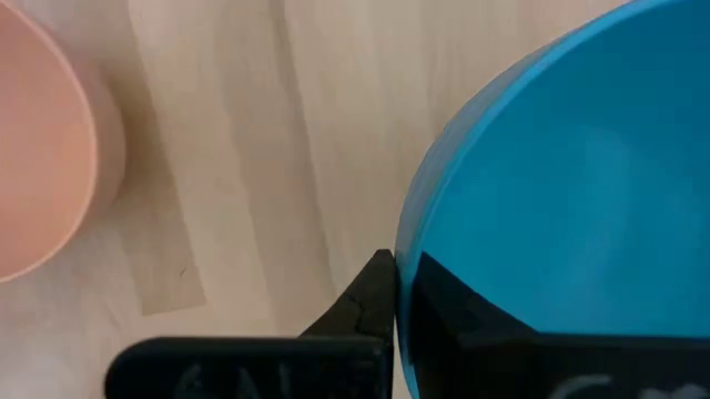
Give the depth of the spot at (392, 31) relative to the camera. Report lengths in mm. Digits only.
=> 193
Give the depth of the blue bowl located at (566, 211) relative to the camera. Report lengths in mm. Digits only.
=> 131
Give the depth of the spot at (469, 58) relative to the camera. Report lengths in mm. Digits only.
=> 197
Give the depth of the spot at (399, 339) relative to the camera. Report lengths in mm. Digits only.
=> 90
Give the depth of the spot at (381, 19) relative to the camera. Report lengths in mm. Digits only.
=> 191
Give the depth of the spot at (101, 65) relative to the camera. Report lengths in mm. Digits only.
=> 229
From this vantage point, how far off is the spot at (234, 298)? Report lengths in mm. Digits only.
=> 261
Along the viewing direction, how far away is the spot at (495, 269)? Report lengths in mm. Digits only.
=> 130
